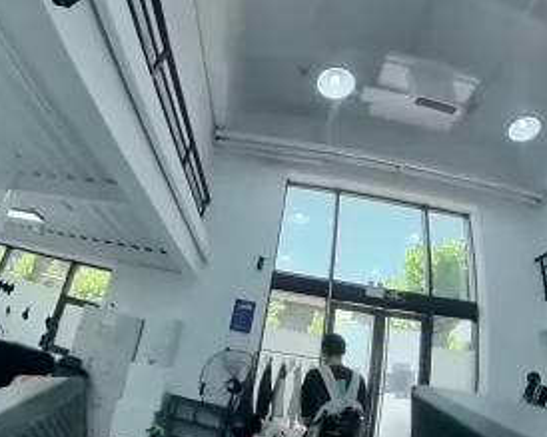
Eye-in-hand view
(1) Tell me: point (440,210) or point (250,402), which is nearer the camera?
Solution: Point (250,402)
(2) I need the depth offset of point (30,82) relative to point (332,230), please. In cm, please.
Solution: Approximately -356cm
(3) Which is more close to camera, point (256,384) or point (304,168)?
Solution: Point (256,384)
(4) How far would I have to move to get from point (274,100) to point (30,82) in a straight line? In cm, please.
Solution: Approximately 412cm
